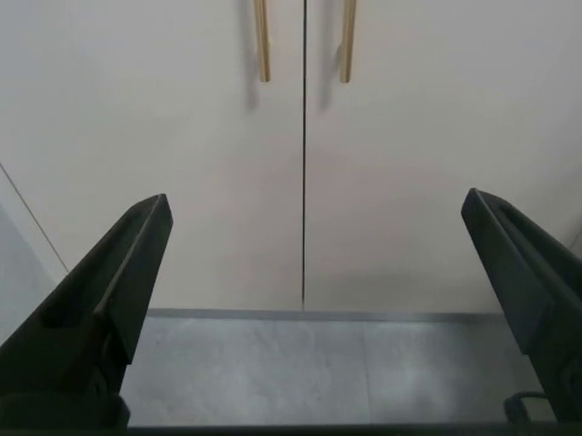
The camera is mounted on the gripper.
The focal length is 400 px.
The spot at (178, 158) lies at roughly 46 cm from the camera.
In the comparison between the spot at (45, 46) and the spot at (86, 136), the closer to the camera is the spot at (45, 46).
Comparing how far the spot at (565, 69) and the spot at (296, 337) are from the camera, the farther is the spot at (296, 337).
